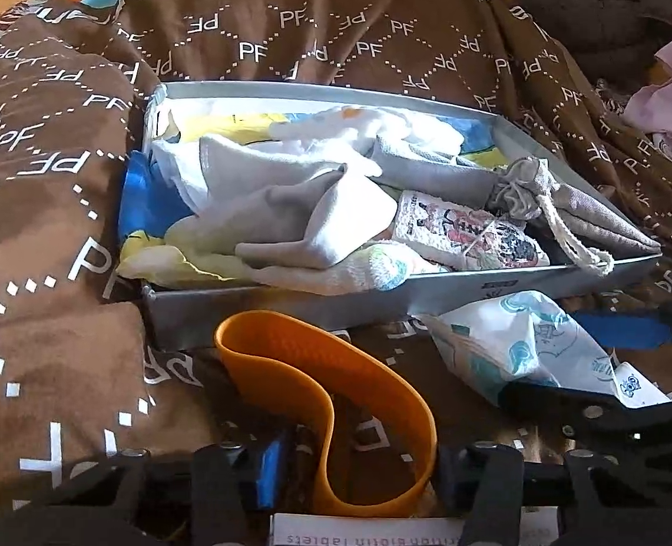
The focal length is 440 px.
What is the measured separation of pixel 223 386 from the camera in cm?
16.6

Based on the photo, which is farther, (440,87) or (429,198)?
(440,87)

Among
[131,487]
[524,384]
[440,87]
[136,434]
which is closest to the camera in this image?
[131,487]

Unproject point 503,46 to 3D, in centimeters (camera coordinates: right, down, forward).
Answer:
(22.3, -31.9, 52.0)

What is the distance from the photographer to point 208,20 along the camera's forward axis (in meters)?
0.410

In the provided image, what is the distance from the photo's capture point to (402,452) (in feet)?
0.511

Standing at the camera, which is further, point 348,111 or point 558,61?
point 558,61

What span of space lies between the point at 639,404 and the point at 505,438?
8.4cm

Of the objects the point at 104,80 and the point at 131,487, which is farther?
the point at 104,80

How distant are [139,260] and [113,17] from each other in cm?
47.5

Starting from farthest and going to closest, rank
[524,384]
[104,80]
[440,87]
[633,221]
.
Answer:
[440,87], [633,221], [104,80], [524,384]

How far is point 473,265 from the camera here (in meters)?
0.229

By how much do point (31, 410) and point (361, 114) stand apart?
23.9 centimetres

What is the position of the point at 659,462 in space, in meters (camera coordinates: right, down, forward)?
(0.096, 0.053, 0.095)

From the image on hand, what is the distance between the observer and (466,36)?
0.523 m

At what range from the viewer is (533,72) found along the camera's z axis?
481 millimetres

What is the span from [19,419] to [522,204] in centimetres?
27.0

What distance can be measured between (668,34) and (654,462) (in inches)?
31.32

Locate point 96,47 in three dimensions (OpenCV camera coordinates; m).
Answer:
(-0.257, -0.250, 0.379)

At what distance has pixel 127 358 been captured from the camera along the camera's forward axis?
13.6 cm

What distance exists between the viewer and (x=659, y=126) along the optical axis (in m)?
0.479

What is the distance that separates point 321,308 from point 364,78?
0.349 m

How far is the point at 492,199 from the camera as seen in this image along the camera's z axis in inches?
10.88
